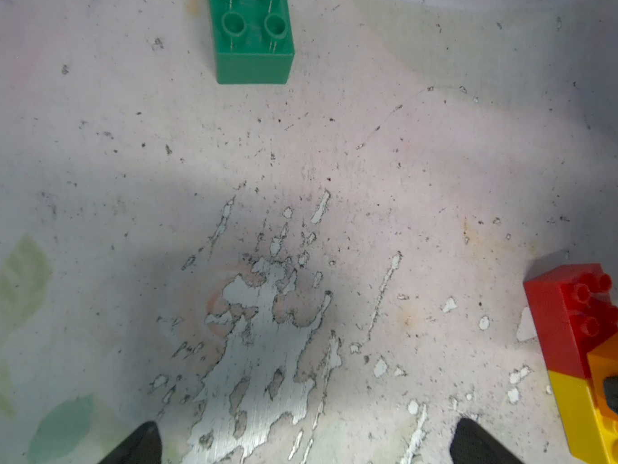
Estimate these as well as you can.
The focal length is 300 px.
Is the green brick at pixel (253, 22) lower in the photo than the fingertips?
No
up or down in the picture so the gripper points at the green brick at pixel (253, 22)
Up
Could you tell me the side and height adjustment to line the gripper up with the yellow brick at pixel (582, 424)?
Right 5.6 in; down 2.2 in
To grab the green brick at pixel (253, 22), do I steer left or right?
Left
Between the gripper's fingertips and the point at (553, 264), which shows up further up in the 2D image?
The point at (553, 264)
